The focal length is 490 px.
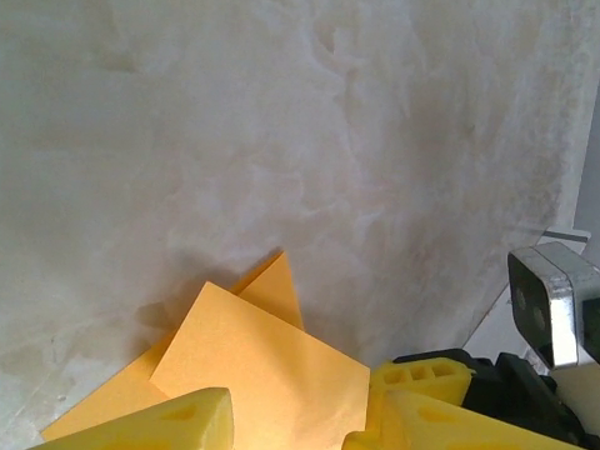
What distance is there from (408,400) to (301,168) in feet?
0.38

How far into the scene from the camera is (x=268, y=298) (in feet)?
0.59

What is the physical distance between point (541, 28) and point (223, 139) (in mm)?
336

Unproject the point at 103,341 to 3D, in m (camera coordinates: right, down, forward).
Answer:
(-0.053, 0.032, 0.133)

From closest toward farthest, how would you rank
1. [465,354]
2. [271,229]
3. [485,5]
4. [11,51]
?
[11,51], [271,229], [465,354], [485,5]

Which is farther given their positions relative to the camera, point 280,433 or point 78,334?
point 280,433

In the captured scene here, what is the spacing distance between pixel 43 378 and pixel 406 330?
0.670ft

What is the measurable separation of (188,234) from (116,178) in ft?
0.10

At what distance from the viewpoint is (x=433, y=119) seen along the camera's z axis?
262 mm

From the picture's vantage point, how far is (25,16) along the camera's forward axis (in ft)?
0.35

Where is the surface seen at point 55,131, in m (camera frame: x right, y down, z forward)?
(-0.057, -0.022, 0.114)

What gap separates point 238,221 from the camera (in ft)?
0.54

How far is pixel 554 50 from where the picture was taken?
42.0 cm

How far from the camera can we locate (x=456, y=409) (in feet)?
0.26

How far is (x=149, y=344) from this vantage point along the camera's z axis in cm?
14.4

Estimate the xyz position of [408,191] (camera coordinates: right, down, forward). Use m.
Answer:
(0.056, -0.017, 0.254)

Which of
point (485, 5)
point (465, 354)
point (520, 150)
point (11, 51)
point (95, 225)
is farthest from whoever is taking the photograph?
point (520, 150)

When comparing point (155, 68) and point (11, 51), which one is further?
point (155, 68)

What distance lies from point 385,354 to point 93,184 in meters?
0.19

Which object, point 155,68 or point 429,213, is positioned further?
point 429,213

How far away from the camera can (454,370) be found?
0.23 meters

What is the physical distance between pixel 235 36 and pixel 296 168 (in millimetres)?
52

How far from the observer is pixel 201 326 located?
0.15 meters
